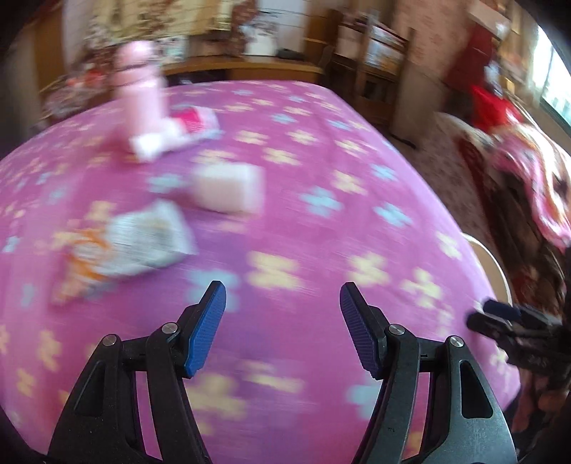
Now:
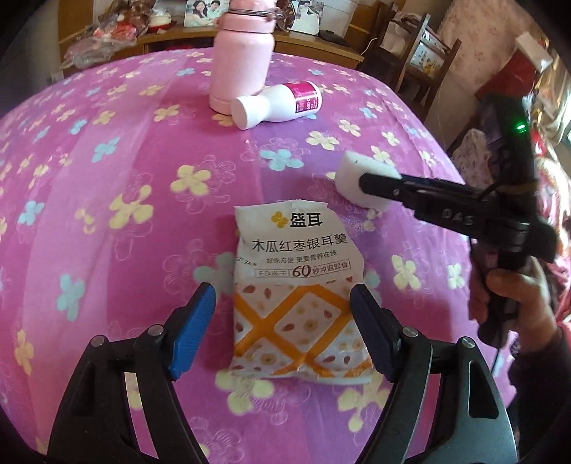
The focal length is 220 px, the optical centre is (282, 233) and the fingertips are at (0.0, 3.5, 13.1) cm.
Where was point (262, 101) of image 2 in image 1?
[154, 136]
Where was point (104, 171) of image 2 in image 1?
[54, 211]
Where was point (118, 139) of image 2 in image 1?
[66, 185]
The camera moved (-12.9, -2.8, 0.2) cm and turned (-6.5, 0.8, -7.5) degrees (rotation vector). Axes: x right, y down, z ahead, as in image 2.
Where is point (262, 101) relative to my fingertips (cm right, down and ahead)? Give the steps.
Match in image 1: (154, 136)
Lens distortion: too large to triangulate
Depth by eye ≈ 21.0 cm
Right of the camera ≈ -2.2 cm
Down from the camera ≈ -14.5 cm
From the fingertips = (right, down, depth) - fingertips = (-2.2, -14.5, 21.0) - (0.0, 3.5, 13.1) = (-2.2, -18.0, 7.9) cm
Between the fingers? no
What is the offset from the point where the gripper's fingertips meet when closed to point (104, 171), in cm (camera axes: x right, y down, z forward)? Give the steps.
Match in image 1: (54, 211)
Lens distortion: too large to triangulate
Depth by eye ≈ 16.4 cm
Right of the camera ≈ -18.2 cm
Down from the camera ≈ -6.4 cm
From the fingertips = (right, down, depth) - fingertips = (-18.2, -6.4, 16.4) - (0.0, 3.5, 13.1) = (-18.2, -9.9, 3.3) cm
Between the fingers? no
